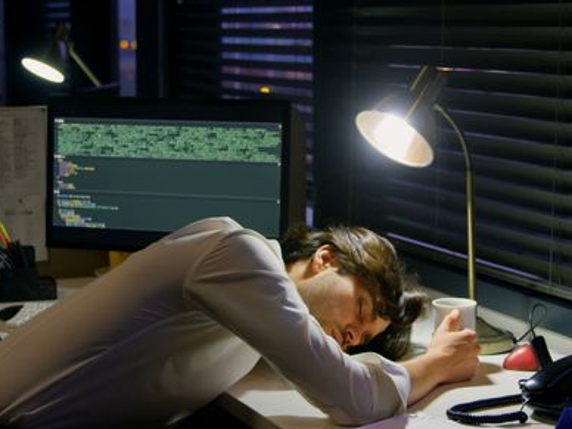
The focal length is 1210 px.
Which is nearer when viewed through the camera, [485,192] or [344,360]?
[344,360]

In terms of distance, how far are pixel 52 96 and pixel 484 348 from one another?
1.26 m

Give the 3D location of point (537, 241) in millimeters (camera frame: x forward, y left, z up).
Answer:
(2674, -560, -59)

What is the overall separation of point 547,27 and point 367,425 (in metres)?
1.06

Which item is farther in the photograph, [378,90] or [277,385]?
[378,90]

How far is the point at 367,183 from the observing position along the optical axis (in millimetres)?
3272

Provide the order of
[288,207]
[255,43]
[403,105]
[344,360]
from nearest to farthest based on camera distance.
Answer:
1. [344,360]
2. [403,105]
3. [288,207]
4. [255,43]

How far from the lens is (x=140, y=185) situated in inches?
117

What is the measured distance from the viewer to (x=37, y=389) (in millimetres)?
2042

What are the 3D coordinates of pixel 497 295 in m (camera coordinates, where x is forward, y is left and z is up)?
(2.72, -0.48, -0.18)

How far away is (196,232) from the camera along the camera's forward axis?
208 cm

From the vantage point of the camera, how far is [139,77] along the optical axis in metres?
4.53

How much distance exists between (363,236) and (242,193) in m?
0.64

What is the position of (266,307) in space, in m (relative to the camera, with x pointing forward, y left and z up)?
(1.94, 0.03, -0.15)

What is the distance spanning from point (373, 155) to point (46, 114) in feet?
2.82

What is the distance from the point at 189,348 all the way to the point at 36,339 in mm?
260

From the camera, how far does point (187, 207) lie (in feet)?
9.66

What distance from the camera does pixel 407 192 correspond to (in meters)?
3.14

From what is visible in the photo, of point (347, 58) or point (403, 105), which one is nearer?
point (403, 105)

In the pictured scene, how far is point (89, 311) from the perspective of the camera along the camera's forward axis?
2070 millimetres

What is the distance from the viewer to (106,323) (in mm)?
2050

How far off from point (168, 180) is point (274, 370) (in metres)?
0.94

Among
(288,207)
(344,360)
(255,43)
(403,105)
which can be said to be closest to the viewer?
(344,360)
